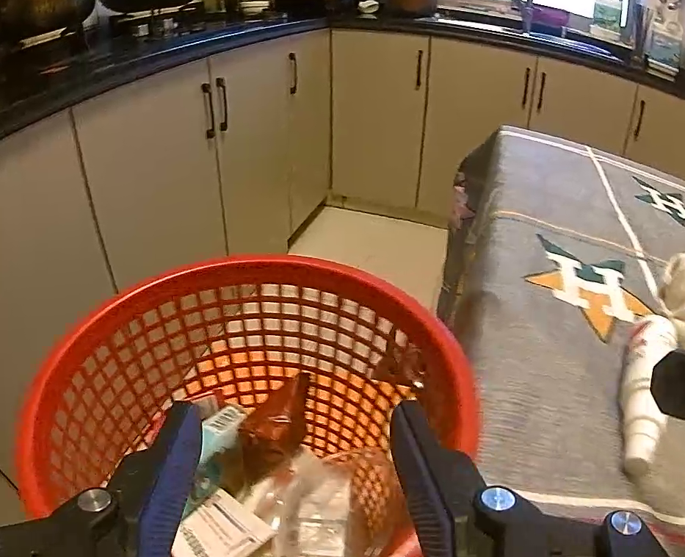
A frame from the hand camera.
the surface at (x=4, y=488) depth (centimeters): 54
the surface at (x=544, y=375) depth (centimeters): 20
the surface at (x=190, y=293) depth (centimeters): 26
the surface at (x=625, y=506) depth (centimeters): 14
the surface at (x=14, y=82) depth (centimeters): 58
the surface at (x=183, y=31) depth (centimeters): 92
